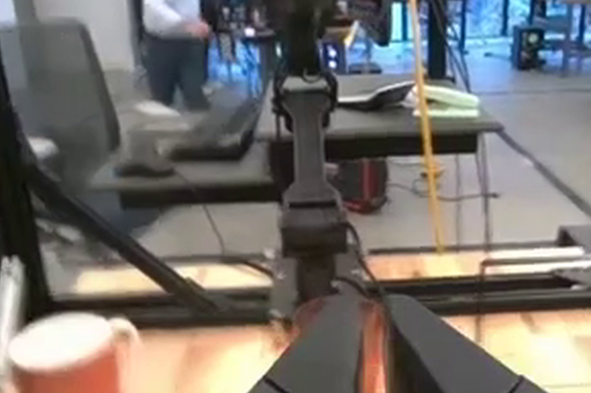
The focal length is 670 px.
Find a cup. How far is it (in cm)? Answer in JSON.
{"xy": [70, 353], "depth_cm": 59.1}
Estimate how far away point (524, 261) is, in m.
0.965
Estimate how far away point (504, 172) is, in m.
4.018
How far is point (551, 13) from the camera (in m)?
5.480
